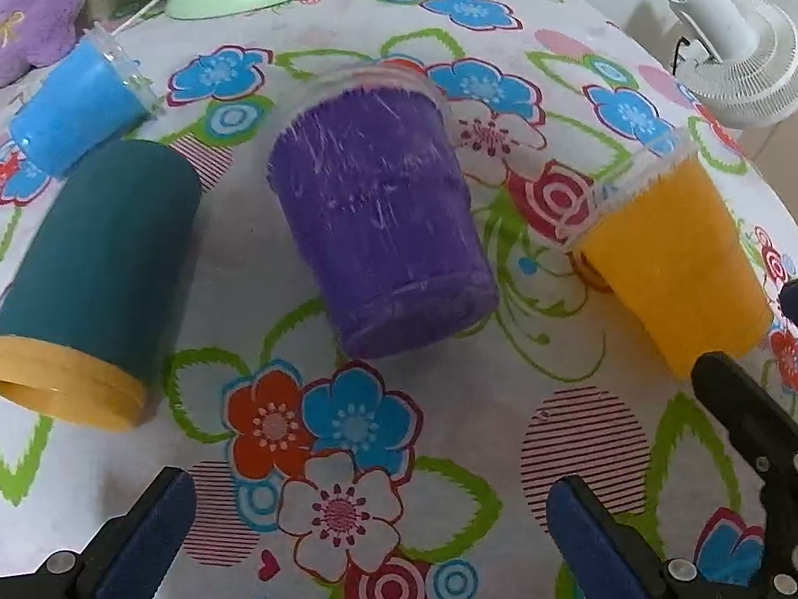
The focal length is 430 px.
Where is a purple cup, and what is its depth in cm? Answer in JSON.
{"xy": [365, 180], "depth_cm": 11.6}
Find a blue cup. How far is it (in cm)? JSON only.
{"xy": [96, 94], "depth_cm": 17.2}
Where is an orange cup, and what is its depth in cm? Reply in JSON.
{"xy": [659, 237], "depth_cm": 12.2}
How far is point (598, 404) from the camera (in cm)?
15.0
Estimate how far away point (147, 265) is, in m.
0.135
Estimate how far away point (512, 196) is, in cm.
19.0
